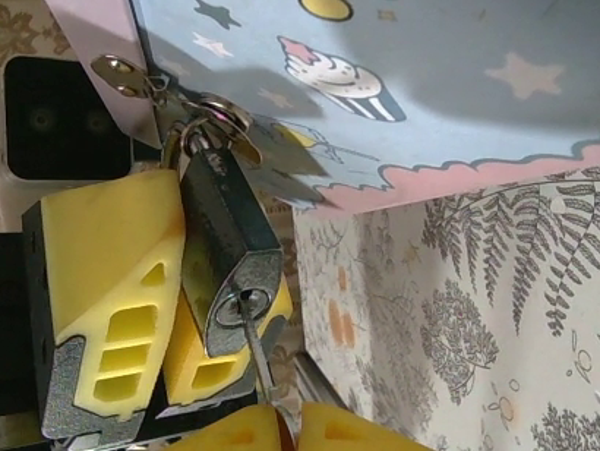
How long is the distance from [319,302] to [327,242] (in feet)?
0.256

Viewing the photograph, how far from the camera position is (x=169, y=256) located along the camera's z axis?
0.114 metres

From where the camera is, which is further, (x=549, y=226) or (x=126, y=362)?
(x=549, y=226)

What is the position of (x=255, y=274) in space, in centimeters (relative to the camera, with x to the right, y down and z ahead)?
(-0.8, 0.9, 10.2)

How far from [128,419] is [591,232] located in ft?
0.450

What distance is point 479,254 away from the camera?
0.229 meters

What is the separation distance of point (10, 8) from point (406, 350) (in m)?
0.568

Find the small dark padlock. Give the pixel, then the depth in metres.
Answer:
[229,235], 0.101 metres

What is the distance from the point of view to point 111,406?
13.8 cm

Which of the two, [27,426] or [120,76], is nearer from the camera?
[120,76]

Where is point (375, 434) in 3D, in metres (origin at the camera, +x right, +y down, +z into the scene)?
(0.010, 0.029, 0.080)

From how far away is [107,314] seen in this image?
0.116 metres

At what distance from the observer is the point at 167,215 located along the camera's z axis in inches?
4.44

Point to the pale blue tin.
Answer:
(436, 0)

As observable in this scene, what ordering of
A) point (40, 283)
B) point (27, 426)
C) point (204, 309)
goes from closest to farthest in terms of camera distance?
1. point (204, 309)
2. point (40, 283)
3. point (27, 426)

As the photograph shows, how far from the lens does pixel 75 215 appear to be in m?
0.121

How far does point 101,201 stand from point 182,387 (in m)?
0.055

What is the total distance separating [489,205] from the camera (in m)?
0.217

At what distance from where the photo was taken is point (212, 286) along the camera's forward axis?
0.104m

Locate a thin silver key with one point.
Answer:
(261,359)
